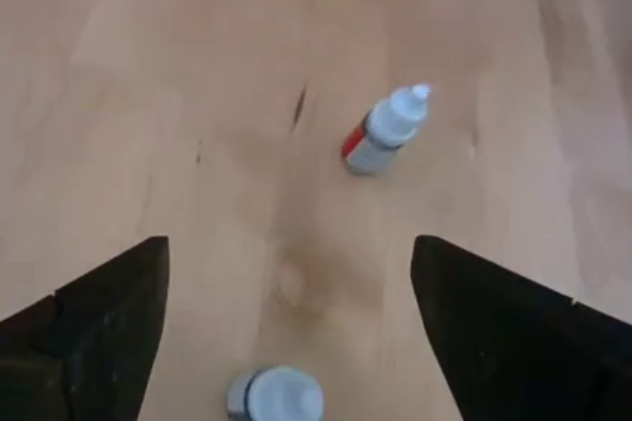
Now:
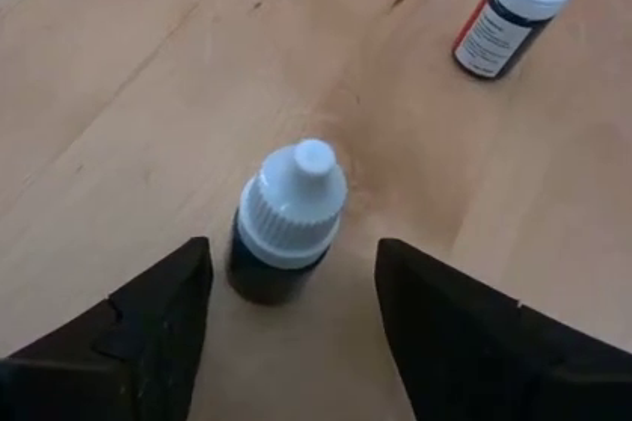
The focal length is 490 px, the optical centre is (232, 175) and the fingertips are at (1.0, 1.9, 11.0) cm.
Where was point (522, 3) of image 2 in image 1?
[389, 139]
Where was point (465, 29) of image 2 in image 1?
[350, 143]
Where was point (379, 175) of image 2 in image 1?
[325, 278]
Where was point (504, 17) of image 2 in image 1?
[378, 147]
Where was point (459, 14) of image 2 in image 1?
[340, 122]
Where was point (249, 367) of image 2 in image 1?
out of view
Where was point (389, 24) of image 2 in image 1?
[297, 142]
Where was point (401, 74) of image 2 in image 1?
[316, 187]
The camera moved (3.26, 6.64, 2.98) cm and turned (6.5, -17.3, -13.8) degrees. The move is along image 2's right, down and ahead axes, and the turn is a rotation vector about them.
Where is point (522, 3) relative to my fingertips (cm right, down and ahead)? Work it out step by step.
Match in image 1: (389, 139)
Lens distortion: small
With the camera's turn undone = (389, 139) rotated by (-6.5, 17.3, 13.8) degrees = (573, 258)
Parallax in y = 258 - 3 = 255 px
Pixels from centre = 258 - 175 = 83 px
Depth = (focal length * move down - pixels from centre * move ahead) / parallax = (490 * 6.64 - 83 * 2.98) / 255 = (3253.6 - 247.34) / 255 = 3006.26 / 255 = 11.8 cm
Right of the camera = (x - centre x) * depth / focal length = (522 - 232) * 11.8 / 490 = 7.0 cm
Down from the camera = (y - centre y) * depth / focal length = (3 - 175) * 11.8 / 490 = -4.1 cm
Offset = (right, down, depth) - fingertips = (7.0, -4.1, 11.8) - (1.0, 1.9, 11.0) = (6.0, -6.0, 0.8) cm
Between the fingers? no
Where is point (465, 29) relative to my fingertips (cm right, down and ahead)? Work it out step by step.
Match in image 1: (350, 143)
Lens distortion: small
With the camera's turn undone = (350, 143) rotated by (-6.5, 17.3, 13.8) degrees = (522, 251)
Parallax in y = 251 - 29 = 222 px
Pixels from centre = 251 - 175 = 76 px
Depth = (focal length * move down - pixels from centre * move ahead) / parallax = (490 * 6.64 - 76 * 2.98) / 222 = (3253.6 - 226.48) / 222 = 3027.12 / 222 = 13.6 cm
Right of the camera = (x - centre x) * depth / focal length = (465 - 232) * 13.6 / 490 = 6.5 cm
Down from the camera = (y - centre y) * depth / focal length = (29 - 175) * 13.6 / 490 = -4.1 cm
Offset = (right, down, depth) - fingertips = (6.5, -4.1, 13.6) - (1.0, 1.9, 11.0) = (5.5, -6.0, 2.6) cm
Between the fingers? no
